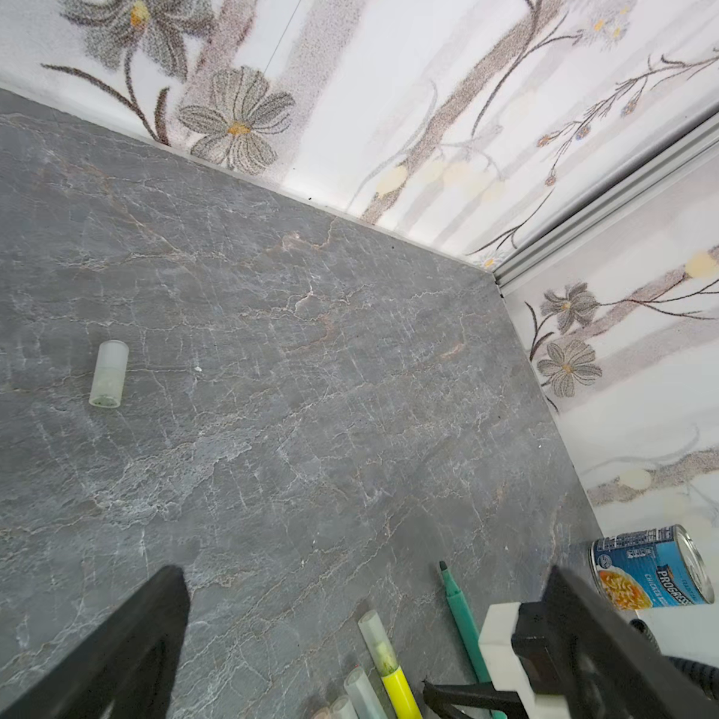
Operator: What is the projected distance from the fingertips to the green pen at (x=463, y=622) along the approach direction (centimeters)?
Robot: 14.7 cm
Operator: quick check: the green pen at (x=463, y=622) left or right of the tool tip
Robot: right
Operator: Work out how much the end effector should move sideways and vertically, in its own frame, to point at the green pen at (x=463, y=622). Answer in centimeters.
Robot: right 8.2 cm; down 25.4 cm
